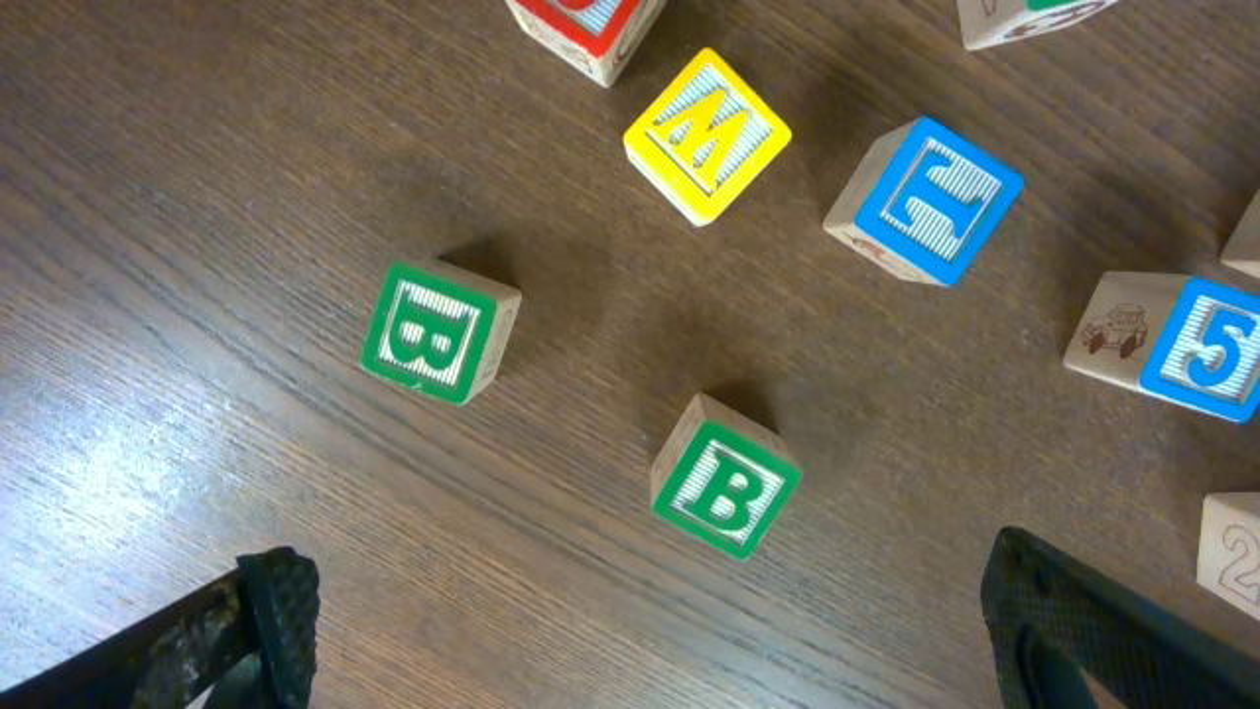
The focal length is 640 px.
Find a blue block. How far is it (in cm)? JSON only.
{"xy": [934, 209], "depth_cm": 15.3}
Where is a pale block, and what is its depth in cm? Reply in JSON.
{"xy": [1231, 511], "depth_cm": 18.5}
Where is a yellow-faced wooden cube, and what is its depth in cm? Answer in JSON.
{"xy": [705, 138], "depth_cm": 15.1}
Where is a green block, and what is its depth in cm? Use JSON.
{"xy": [443, 318], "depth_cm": 16.4}
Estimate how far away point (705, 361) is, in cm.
19.3
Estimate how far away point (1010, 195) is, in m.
0.151
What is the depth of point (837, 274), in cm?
18.7
